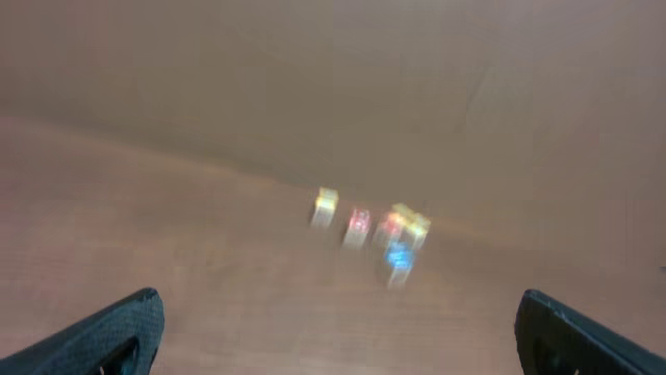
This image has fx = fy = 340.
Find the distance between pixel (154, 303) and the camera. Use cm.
Measured from the camera, pixel (154, 303) is 9.3 cm away.
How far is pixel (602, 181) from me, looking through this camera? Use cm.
The depth of pixel (602, 181) is 71.1 cm.
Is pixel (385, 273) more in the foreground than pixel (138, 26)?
yes
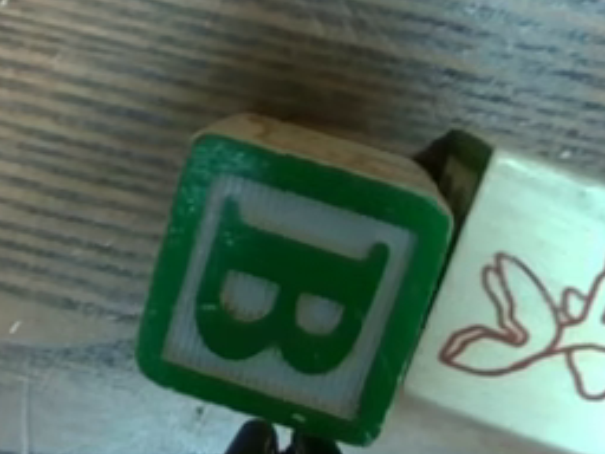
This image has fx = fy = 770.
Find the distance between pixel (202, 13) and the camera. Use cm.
Measured from the camera, pixel (202, 13) is 10.8 cm away.
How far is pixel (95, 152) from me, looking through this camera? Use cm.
The depth of pixel (95, 152) is 11.3 cm.
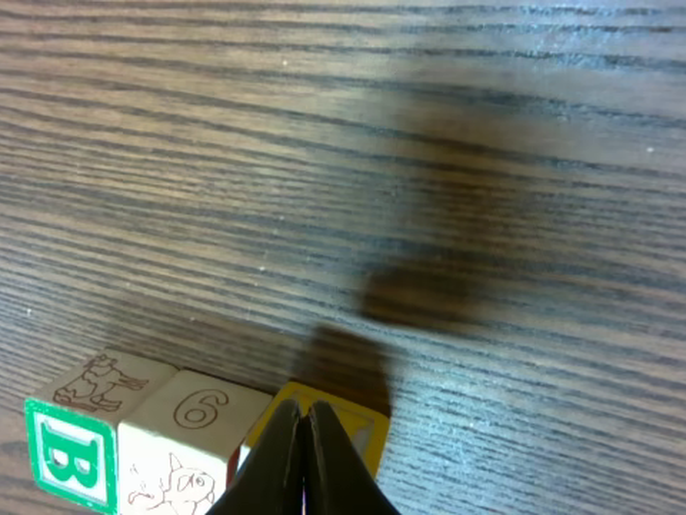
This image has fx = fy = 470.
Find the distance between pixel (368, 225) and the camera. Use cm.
Measured from the camera, pixel (368, 225) is 11.2 cm away.
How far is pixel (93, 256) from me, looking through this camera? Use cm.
The depth of pixel (93, 256) is 13.5 cm.
